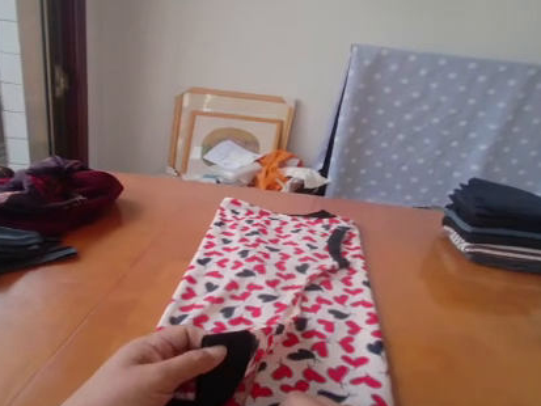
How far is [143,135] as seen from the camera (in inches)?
70.55

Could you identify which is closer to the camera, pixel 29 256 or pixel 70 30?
pixel 29 256

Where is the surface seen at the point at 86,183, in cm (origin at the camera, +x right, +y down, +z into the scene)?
(-34.0, -4.9, 76.1)

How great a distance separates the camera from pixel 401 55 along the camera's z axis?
138.3cm

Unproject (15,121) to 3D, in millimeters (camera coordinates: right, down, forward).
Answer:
(-991, -420, 1579)

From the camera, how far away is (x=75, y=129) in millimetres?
1579

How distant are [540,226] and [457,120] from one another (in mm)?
923

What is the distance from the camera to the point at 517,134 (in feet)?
5.015

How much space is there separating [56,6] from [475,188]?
1406 mm

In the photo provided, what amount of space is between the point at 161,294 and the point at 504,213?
1.899 feet

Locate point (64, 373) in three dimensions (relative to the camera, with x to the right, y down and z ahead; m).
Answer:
(-0.199, 0.218, 0.408)

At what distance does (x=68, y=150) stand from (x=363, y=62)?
1.180 meters

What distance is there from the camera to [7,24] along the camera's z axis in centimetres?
135.9

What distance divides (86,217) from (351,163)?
3.409 feet

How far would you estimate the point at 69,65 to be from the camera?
1.410 meters

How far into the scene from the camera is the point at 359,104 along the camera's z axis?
4.644 ft

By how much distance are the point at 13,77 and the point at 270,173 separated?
102.4 centimetres

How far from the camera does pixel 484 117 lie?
4.885ft

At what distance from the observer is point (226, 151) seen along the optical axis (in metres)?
1.697
